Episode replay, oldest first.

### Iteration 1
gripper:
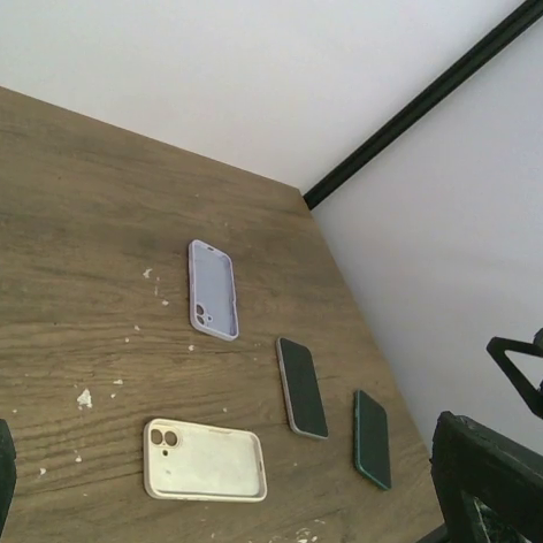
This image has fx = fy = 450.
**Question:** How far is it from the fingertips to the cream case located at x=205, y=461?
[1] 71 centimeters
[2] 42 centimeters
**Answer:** [2]


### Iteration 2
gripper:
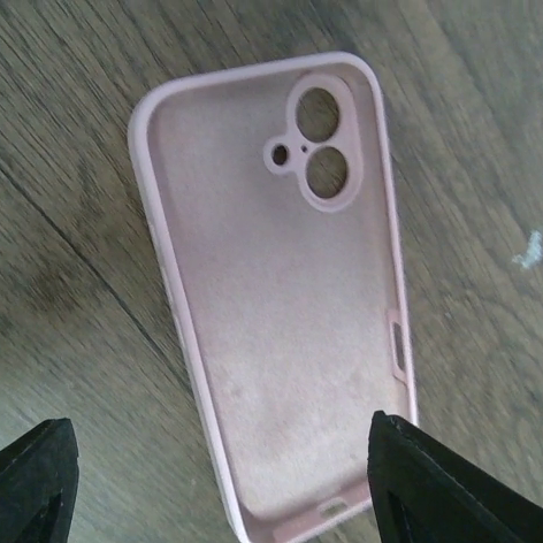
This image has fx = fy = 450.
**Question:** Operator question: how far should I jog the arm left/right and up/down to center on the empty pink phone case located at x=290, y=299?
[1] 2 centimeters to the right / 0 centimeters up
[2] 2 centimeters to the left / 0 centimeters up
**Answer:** [1]

